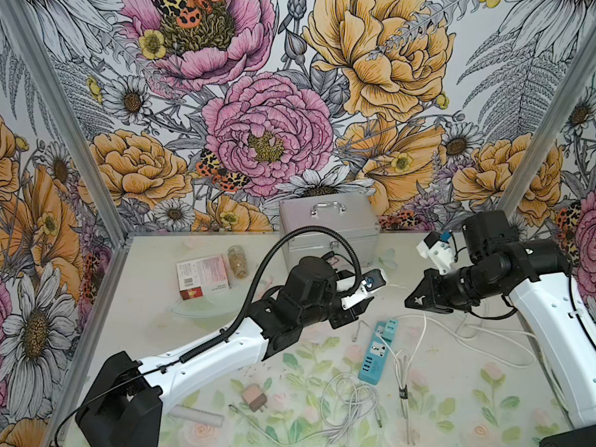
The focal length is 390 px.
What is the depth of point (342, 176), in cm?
111.0
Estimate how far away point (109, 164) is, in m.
1.077
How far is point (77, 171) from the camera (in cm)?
103.9
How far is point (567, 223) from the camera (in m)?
0.940
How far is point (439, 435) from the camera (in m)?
0.848
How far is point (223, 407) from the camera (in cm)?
89.0
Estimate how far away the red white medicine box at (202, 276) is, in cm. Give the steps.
Real size ~ 13.8 cm
Opposite edges: (177, 282), (227, 271)
Apparent size = sqrt((227 - 177)**2 + (282 - 271)**2) = 51 px
Depth = focal length * real size / apparent size = 390 * 13.8 / 51 = 105.5 cm
